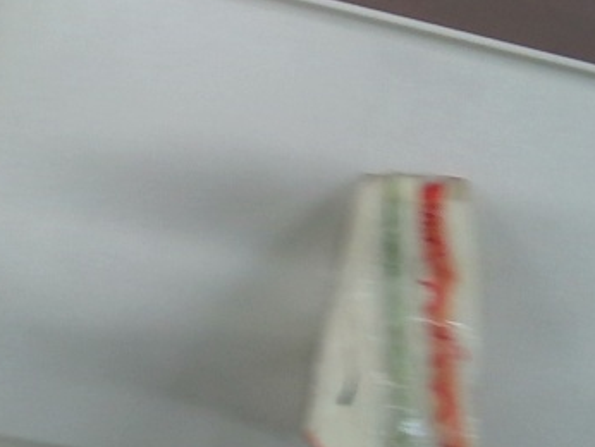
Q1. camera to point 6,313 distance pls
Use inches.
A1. That's 12.4 in.

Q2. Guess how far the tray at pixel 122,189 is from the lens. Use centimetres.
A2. 30.6 cm from the camera.

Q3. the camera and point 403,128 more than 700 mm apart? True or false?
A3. False.

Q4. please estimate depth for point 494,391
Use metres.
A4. Somewhere near 0.358 m.

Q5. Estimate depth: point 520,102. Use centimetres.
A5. Depth: 31.8 cm.

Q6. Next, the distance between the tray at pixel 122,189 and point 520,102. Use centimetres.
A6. They're about 18.6 cm apart.

